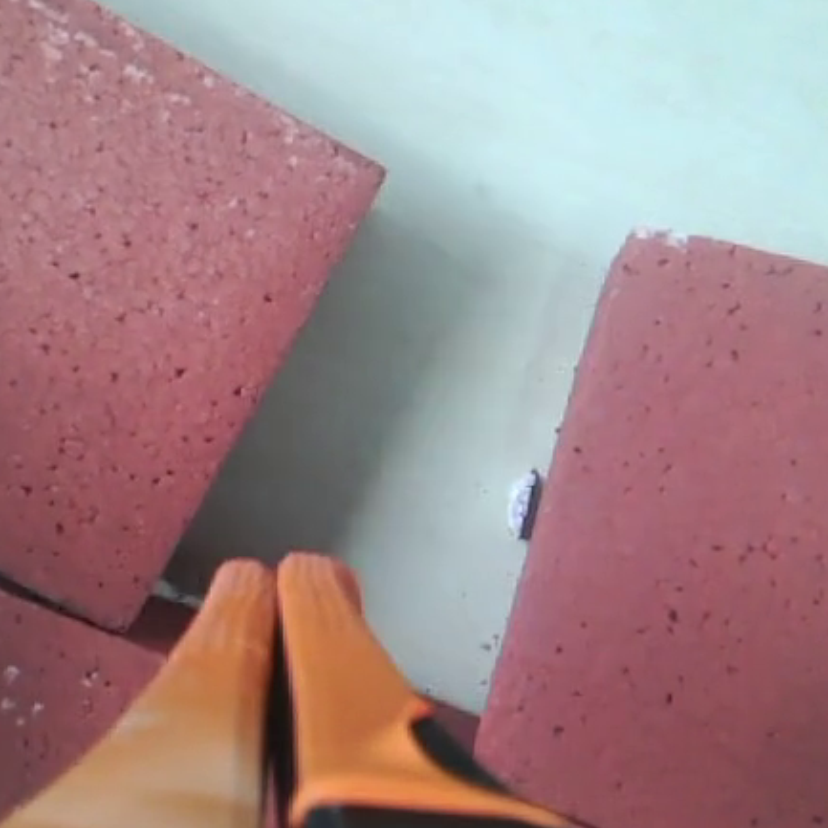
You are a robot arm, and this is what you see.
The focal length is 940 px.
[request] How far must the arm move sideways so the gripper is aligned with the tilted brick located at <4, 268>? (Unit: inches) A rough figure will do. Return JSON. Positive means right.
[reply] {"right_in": -2}
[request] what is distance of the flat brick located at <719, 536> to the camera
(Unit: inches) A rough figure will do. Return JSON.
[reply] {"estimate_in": 7}
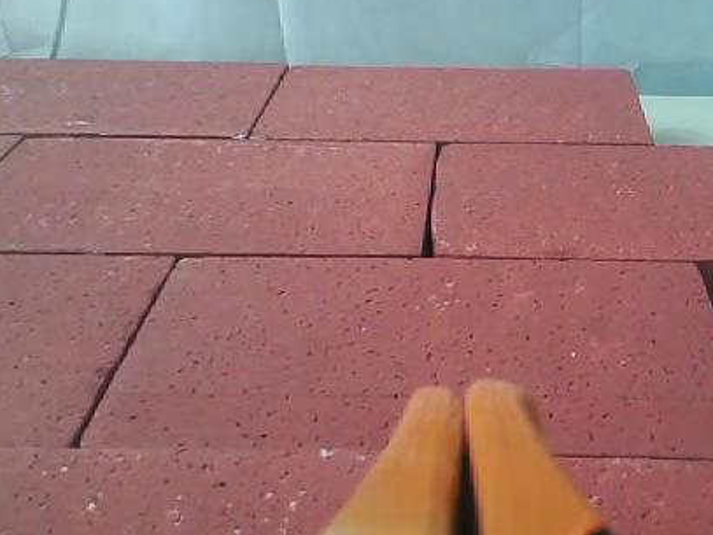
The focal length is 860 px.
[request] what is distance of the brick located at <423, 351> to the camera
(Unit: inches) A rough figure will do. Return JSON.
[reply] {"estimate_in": 13}
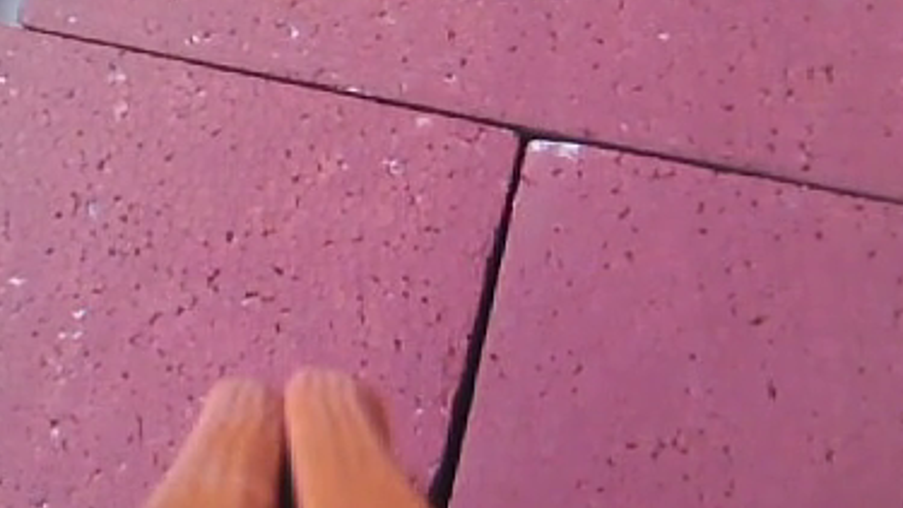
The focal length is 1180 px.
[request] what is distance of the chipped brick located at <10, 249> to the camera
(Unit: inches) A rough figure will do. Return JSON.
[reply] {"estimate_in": 11}
